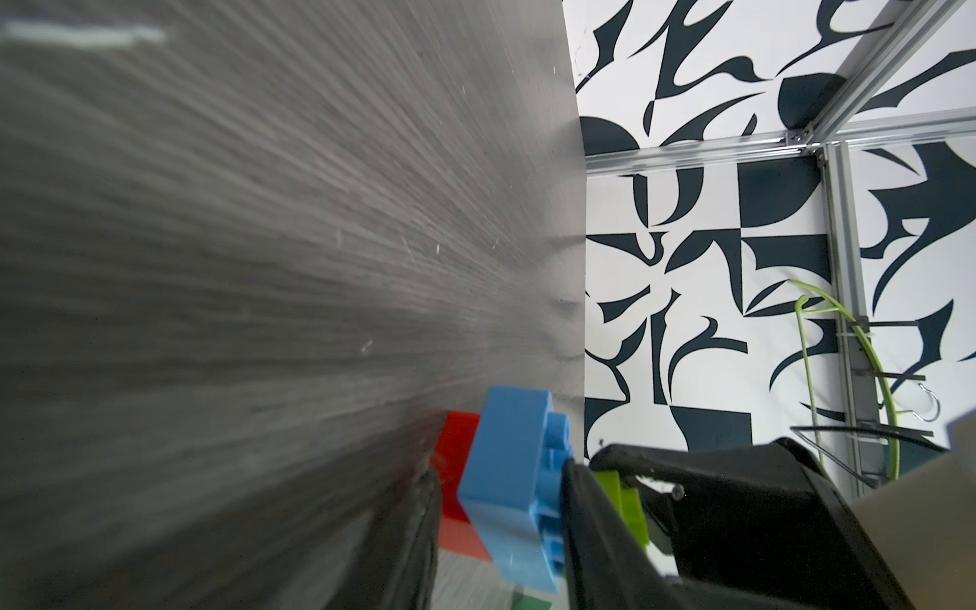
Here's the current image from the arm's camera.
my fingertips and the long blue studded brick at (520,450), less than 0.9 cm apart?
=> No
